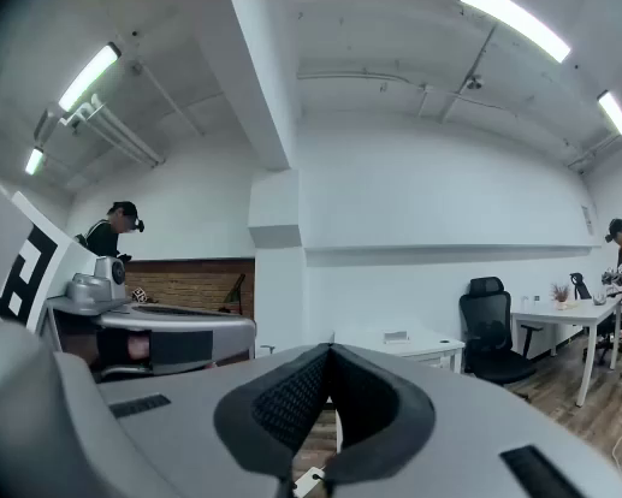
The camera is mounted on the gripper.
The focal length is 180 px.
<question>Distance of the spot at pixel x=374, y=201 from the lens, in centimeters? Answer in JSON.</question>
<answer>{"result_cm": 148}</answer>
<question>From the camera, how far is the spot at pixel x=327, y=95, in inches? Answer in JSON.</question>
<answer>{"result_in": 63}</answer>
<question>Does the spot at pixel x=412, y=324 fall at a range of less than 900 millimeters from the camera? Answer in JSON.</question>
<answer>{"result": false}</answer>
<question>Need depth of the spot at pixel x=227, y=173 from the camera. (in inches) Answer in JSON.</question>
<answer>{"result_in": 70}</answer>
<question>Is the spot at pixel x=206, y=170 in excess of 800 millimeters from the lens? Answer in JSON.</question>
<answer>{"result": true}</answer>
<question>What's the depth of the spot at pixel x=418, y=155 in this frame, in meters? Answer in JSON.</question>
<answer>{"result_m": 1.54}</answer>
